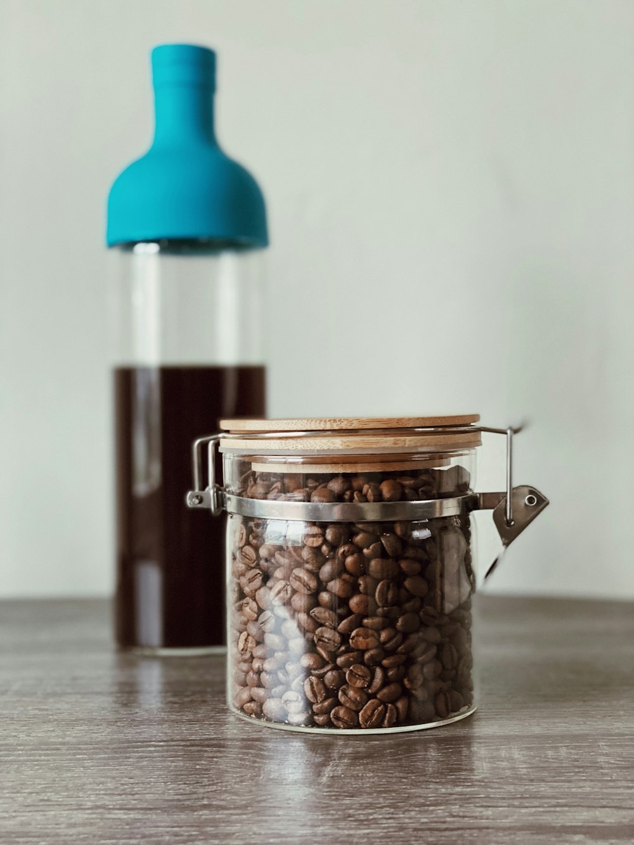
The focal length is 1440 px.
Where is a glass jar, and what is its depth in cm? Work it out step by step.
Location: (354, 567)
Edge pixels: (349, 732), (359, 420)
Apparent size = √((359 − 349)² + (732 − 420)²) = 312 px
True size ≈ 12.4 cm
Depth = focal length × true size ÷ apparent size = 1440 × 12.4 ÷ 312 = 57.2 cm
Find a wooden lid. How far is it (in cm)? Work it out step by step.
Location: (352, 434)
Edge pixels: (222, 437), (478, 432)
Apparent size = √((478 − 222)² + (437 − 432)²) = 256 px
True size ≈ 10.1 cm
Depth = focal length × true size ÷ apparent size = 1440 × 10.1 ÷ 256 = 56.8 cm
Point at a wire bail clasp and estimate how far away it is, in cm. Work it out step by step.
Location: (212, 487)
Edge pixels: (205, 437), (213, 515)
Apparent size = √((213 − 205)² + (515 − 437)²) = 78 px
True size ≈ 3.4 cm
Depth = focal length × true size ÷ apparent size = 1440 × 3.4 ÷ 78 = 62.8 cm
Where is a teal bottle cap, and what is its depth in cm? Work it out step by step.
Location: (186, 165)
Edge pixels: (177, 44), (191, 238)
Apparent size = √((191 − 177)² + (238 − 44)²) = 195 px
True size ≈ 9.3 cm
Depth = focal length × true size ÷ apparent size = 1440 × 9.3 ÷ 195 = 68.7 cm
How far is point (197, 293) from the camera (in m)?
0.729
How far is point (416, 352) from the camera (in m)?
0.860
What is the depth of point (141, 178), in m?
0.679
